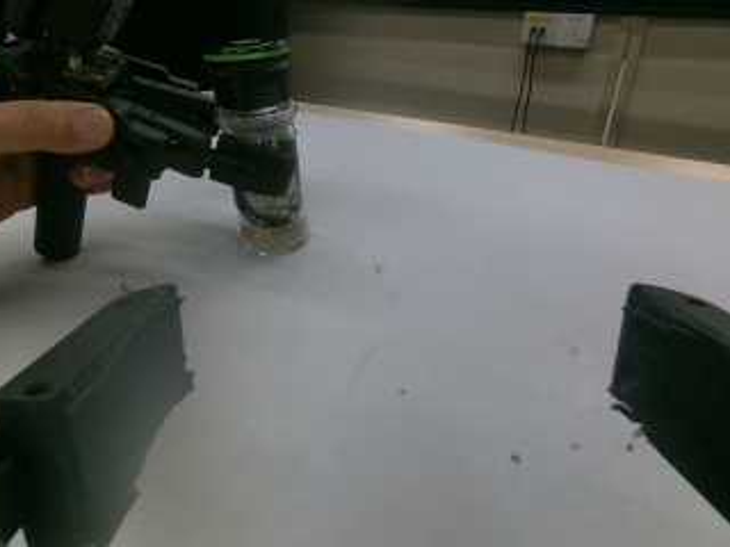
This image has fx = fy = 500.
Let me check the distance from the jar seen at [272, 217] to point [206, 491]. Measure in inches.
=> 5.9 inches
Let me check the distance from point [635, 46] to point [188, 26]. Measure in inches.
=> 43.3 inches
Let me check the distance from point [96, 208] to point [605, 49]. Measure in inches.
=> 54.6 inches
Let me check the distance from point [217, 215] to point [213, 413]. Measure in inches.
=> 6.7 inches
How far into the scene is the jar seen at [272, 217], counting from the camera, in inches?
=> 10.5 inches
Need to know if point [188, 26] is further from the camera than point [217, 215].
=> yes
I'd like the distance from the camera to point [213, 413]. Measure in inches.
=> 7.2 inches
